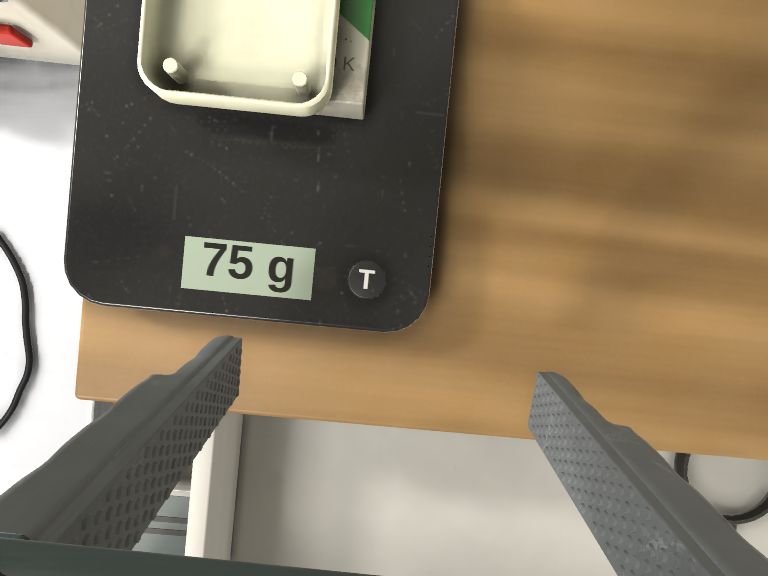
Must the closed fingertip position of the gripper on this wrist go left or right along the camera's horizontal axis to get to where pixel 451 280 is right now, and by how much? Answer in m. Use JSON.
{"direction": "right", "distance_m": 0.033}

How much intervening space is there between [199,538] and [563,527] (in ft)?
0.895

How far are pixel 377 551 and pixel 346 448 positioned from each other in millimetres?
85

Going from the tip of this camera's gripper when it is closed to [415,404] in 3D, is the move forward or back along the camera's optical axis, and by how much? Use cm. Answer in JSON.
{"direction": "forward", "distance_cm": 5.7}

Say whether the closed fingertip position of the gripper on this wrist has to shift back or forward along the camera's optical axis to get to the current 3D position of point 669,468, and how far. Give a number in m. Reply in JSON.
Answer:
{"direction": "back", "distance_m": 0.069}

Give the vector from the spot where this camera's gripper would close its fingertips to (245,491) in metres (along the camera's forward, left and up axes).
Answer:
(0.196, 0.109, -0.120)

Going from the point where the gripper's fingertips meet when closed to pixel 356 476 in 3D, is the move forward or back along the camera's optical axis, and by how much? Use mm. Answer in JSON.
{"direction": "forward", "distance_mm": 198}

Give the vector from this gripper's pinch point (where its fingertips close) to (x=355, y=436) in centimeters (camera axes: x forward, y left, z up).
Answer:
(19.7, 2.4, -7.8)

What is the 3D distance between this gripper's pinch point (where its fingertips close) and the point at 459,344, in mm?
68

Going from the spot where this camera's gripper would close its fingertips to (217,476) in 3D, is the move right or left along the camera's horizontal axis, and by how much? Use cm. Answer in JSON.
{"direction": "left", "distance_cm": 11.1}

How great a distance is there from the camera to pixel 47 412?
0.396 meters

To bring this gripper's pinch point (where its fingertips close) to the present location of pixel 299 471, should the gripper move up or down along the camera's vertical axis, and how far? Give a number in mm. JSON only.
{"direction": "down", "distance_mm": 105}

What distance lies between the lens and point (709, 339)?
0.869 feet

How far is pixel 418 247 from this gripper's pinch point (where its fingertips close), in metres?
0.069

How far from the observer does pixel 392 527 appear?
0.405 m

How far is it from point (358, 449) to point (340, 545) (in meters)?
0.077

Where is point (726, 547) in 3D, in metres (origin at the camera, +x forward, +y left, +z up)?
(0.104, -0.069, -0.052)

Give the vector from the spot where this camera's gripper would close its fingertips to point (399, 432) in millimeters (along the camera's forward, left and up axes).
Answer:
(198, -11, -75)

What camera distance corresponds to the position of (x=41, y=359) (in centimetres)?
39.5

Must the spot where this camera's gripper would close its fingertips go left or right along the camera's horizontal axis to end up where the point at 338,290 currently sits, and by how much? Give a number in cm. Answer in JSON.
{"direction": "left", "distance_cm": 2.3}
